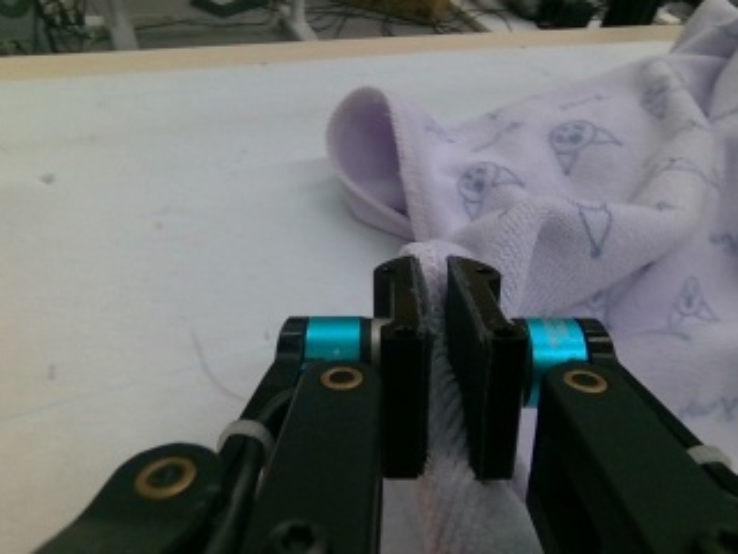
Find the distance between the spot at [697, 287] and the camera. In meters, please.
0.188 meters

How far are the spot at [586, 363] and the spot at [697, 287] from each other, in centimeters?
14.9 centimeters

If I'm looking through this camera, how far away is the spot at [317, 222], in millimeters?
219 millimeters

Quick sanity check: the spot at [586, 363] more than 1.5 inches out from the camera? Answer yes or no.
yes

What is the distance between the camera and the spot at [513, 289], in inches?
5.8 inches

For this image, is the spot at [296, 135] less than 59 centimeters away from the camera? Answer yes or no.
yes

